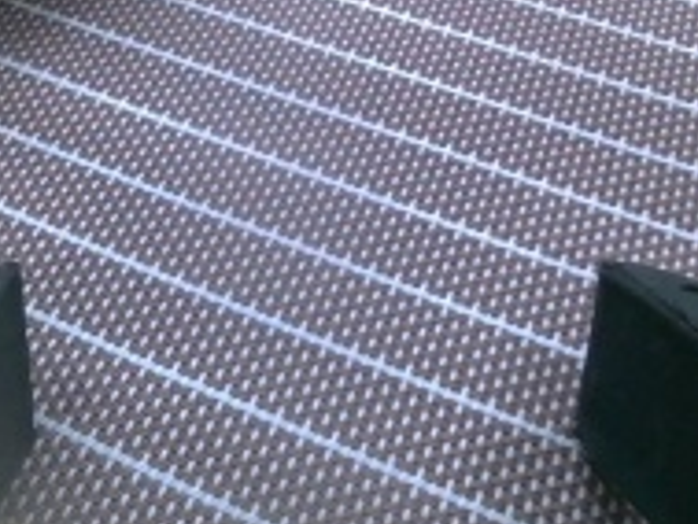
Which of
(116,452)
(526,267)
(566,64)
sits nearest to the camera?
(116,452)

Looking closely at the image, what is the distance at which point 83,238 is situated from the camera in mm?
115

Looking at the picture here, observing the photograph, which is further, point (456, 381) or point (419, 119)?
point (419, 119)

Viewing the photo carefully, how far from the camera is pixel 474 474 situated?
10.5cm

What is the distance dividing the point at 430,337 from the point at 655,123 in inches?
2.19

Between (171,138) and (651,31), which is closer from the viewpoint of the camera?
(171,138)

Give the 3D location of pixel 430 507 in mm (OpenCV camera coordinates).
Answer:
(10, 31, 102)

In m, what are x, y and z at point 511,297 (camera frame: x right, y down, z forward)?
(0.022, 0.005, 0.119)

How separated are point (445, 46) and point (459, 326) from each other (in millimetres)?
53

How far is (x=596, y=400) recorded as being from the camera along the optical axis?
0.10m

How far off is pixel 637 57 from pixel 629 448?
3.20 inches

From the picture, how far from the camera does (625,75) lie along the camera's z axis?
0.14 metres

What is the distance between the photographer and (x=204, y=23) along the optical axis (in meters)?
0.14

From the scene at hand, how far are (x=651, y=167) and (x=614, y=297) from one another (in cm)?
5.1

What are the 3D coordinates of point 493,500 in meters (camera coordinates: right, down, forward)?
(0.018, 0.030, 0.104)

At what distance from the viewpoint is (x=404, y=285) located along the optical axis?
11.7cm

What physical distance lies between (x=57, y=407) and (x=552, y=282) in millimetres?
72

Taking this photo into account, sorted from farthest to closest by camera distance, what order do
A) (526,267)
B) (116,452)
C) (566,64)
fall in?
(566,64) > (526,267) > (116,452)

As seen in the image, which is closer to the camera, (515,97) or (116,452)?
(116,452)

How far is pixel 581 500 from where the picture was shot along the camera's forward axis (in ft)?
0.34

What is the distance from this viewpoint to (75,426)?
101mm

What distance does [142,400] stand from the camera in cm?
10.4
